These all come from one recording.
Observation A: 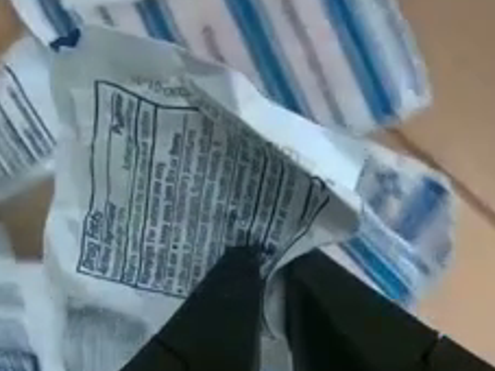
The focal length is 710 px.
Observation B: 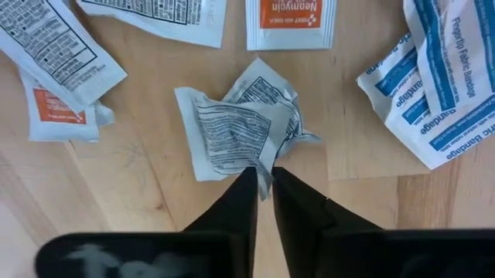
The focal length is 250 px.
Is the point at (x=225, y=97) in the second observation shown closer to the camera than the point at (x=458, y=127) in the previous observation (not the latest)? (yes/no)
Yes
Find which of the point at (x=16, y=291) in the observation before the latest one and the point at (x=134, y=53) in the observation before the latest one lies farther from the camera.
The point at (x=16, y=291) in the observation before the latest one
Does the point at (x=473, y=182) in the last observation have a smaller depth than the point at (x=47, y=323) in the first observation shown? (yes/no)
Yes
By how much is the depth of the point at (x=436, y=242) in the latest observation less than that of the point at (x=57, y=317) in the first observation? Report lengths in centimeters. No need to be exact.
12 cm
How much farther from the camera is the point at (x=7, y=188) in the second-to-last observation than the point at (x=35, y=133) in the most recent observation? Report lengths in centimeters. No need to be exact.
3 cm
